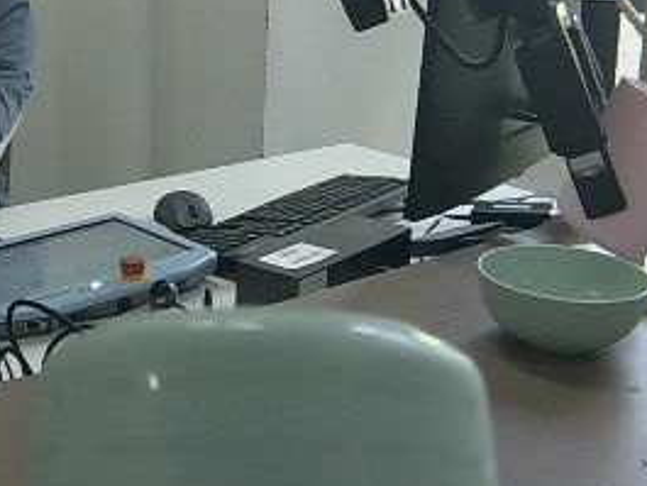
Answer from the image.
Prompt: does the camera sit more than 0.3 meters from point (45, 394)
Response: No

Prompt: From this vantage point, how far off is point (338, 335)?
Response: Point (338, 335) is at a depth of 0.115 meters.

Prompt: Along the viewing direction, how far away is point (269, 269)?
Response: As far as I can tell, point (269, 269) is 1.205 meters from the camera.

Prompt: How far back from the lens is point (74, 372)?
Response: Along the camera's viewing axis, point (74, 372) is 0.114 meters out.

